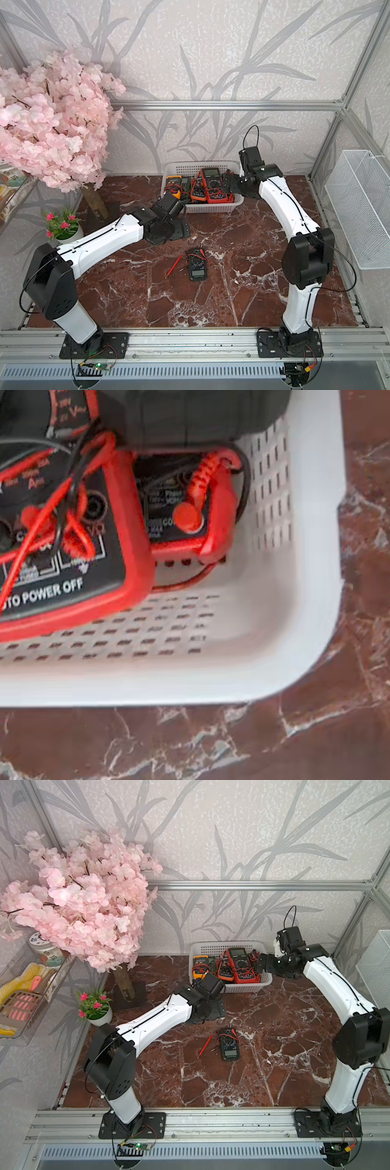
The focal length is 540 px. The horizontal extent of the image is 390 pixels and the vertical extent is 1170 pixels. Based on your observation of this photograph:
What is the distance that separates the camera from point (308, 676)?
293 millimetres

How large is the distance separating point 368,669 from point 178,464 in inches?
5.53

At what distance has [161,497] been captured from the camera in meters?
0.23

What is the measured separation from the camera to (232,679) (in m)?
0.19

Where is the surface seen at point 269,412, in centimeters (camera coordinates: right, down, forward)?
(2.4, -5.5, 18.2)

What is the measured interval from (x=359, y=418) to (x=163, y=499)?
0.12 metres

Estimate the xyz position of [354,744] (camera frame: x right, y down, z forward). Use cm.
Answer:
(7.7, 7.2, 29.1)

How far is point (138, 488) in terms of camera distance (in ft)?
0.75

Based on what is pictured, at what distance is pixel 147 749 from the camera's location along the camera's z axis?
1.010 ft

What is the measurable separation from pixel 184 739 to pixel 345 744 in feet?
0.27

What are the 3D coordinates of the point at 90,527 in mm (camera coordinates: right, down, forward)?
(-40, -21, 197)

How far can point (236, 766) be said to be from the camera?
0.30 meters

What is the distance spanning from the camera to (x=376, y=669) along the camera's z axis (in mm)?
288

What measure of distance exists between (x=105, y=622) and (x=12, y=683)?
0.05m

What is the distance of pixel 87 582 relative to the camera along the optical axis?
0.651 ft

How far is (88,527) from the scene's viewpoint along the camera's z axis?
19.7cm
